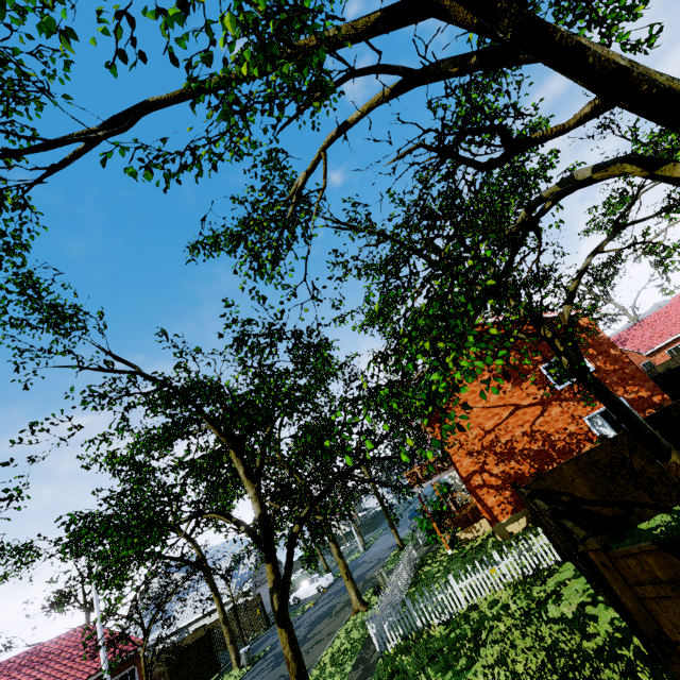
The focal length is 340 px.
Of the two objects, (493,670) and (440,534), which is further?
(440,534)

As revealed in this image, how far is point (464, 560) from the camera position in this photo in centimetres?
1641

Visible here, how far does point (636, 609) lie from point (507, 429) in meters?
13.9

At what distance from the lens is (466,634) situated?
9938mm

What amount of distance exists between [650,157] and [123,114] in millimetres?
8380

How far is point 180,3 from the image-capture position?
7.97ft

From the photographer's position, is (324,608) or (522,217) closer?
(522,217)

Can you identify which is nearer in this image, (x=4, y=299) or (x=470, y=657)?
(x=4, y=299)

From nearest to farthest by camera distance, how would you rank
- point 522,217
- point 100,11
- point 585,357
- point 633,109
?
1. point 100,11
2. point 633,109
3. point 522,217
4. point 585,357

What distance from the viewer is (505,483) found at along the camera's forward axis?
16609mm

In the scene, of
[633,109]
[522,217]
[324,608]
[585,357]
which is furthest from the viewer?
[324,608]

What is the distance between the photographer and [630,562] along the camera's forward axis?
429 centimetres

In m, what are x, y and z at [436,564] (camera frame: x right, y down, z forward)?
(5.28, 12.33, 18.66)

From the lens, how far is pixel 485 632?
31.2 feet

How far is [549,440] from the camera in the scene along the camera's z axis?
16.5 meters

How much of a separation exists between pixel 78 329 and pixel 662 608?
1454 cm

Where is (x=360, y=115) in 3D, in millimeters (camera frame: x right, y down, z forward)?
(433, -4691, 7098)

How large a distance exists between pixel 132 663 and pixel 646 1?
3960cm

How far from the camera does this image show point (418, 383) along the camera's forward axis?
14586 millimetres

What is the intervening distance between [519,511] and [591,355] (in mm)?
8482

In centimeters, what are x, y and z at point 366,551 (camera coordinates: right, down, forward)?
(329, 2677, 4294)

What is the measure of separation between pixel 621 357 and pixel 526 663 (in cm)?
1470

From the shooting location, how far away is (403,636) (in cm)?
1168
